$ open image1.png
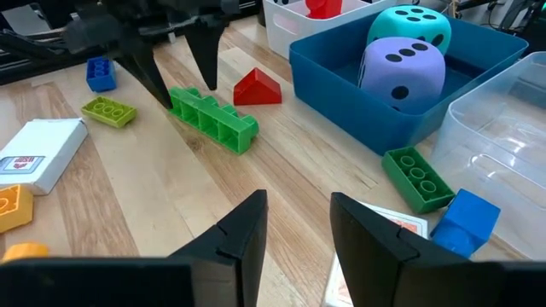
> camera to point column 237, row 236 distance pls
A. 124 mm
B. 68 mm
B.
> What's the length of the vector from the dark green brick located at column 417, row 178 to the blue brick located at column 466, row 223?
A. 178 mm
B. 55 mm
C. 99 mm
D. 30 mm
B.
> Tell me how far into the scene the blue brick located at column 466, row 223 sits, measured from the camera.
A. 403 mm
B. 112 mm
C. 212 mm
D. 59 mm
C.
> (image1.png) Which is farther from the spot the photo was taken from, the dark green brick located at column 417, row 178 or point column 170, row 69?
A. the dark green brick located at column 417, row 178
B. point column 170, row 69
B.
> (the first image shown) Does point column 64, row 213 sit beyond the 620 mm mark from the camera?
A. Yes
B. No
B.
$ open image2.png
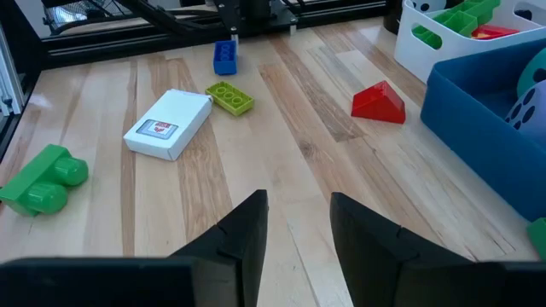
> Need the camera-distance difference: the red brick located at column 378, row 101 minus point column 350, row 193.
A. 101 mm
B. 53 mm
B.
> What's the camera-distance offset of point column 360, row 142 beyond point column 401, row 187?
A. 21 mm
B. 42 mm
B.
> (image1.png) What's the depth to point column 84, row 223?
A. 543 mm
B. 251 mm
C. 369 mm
B.
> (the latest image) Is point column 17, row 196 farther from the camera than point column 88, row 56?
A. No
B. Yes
A.
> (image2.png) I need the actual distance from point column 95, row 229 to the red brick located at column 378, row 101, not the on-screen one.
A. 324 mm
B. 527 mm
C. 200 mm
A.
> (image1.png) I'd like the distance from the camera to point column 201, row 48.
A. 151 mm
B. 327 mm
B.
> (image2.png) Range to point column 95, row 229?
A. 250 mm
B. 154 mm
A.
